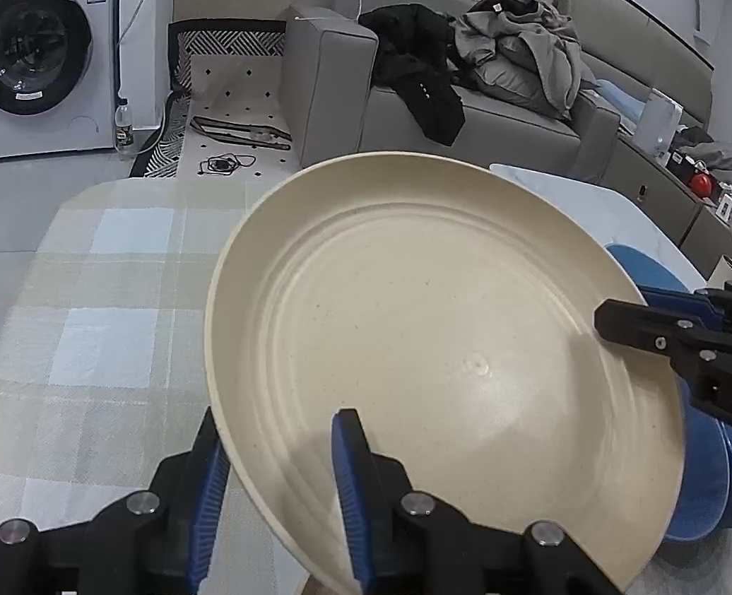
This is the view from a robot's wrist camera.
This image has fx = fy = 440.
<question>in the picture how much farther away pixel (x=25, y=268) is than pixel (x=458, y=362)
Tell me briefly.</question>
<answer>Just about 92.2 cm.</answer>
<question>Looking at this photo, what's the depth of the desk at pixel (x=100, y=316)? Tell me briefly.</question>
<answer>That's 37.0 cm.</answer>
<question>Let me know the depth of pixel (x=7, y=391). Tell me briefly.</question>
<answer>Approximately 27.6 cm.</answer>
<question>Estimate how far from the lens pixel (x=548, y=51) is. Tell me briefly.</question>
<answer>189.4 cm.</answer>
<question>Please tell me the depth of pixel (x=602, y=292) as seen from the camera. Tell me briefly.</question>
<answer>It's 20.8 cm away.</answer>
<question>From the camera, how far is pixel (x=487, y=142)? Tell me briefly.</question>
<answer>That's 201.8 cm.</answer>
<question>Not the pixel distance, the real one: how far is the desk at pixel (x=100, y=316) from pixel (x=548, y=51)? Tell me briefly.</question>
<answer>I'd say 238.0 cm.</answer>
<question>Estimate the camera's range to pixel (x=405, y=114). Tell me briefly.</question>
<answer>The camera is 182.5 cm from pixel (x=405, y=114).</answer>
